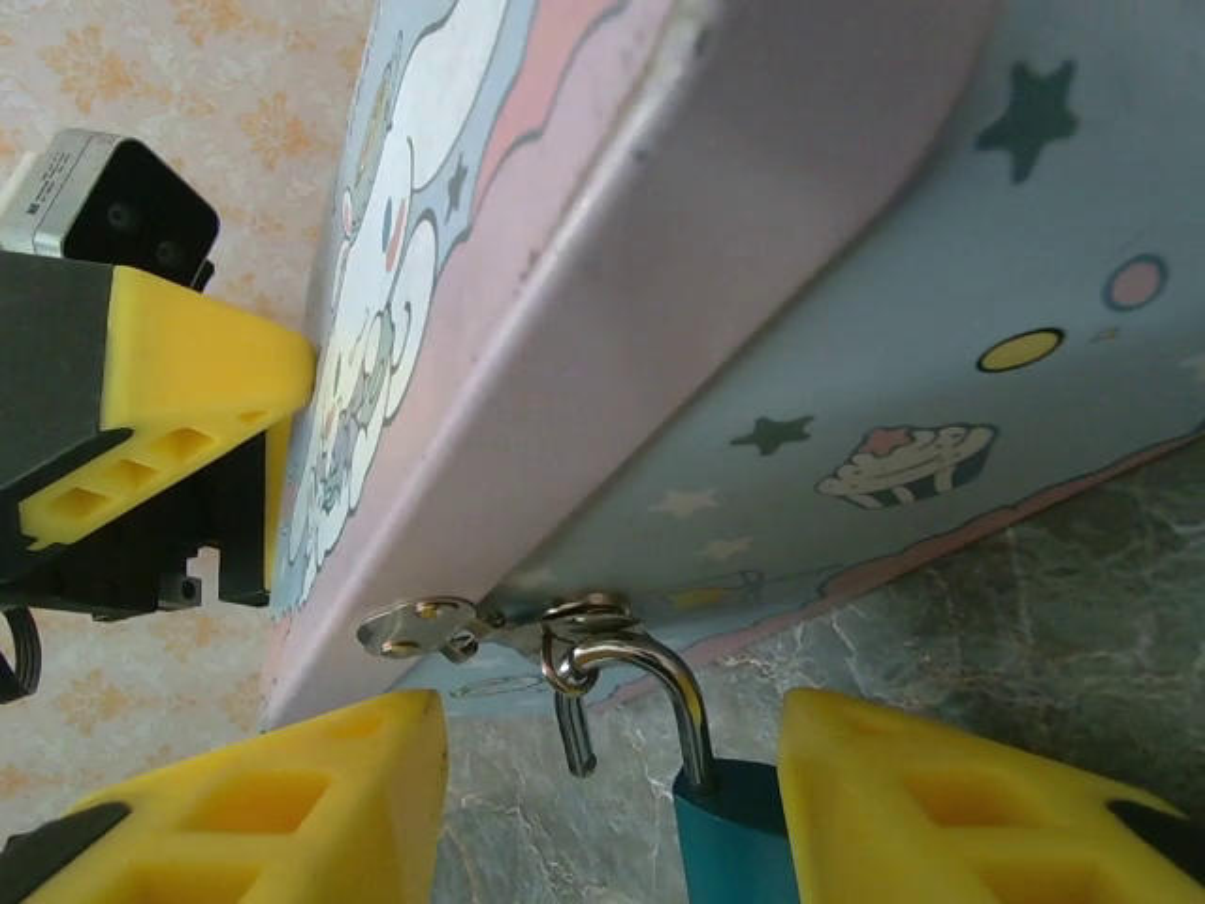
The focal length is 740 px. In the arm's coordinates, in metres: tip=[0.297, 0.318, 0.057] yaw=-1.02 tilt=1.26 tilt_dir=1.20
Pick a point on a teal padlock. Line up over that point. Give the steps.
Teal padlock: pixel (725, 837)
Spot straight below the gripper: (613, 722)
Offset right in the image ≈ 0.002 m
Offset up in the image ≈ -0.013 m
Image right, in the arm's axes = (cos(yaw), sin(yaw)) = (cos(-1.02), sin(-1.02)) = (0.523, -0.852)
Image up, in the arm's axes = (-sin(yaw), cos(yaw)) = (0.852, 0.523)
Move = offset right × image right + offset up × image up = 0.002 × (0.523, -0.852) + (-0.013) × (0.852, 0.523) = (-0.010, -0.009) m
Goal = tip + move = (0.297, 0.318) + (-0.010, -0.009) = (0.287, 0.309) m
Distance to move = √((-0.010)² + (-0.009)²) = 0.013 m
Lined up before moving (within 0.02 m)? 0.013 < 0.02, so yes
